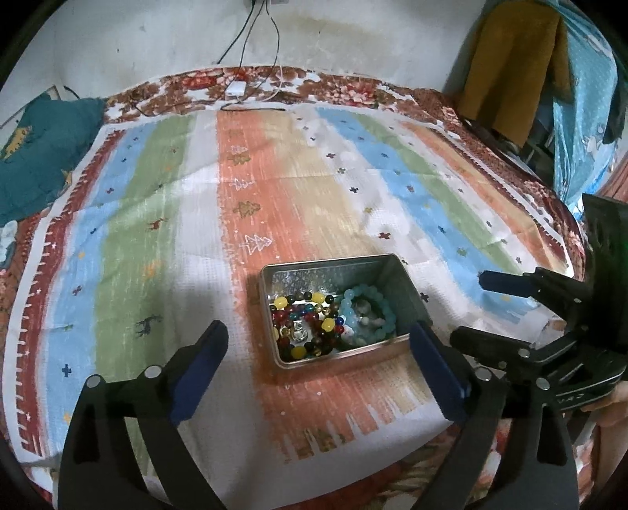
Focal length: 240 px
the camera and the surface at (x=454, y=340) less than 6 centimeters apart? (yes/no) No
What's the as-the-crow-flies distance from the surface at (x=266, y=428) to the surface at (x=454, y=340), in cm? Looks like 16.7 centimeters.
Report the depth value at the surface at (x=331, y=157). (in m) I'd estimate 0.477 meters.
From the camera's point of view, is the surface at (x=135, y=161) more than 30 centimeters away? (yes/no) Yes
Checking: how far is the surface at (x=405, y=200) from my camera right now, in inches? 17.0 inches, roughly.
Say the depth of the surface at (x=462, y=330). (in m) Somewhere near 0.122 meters.
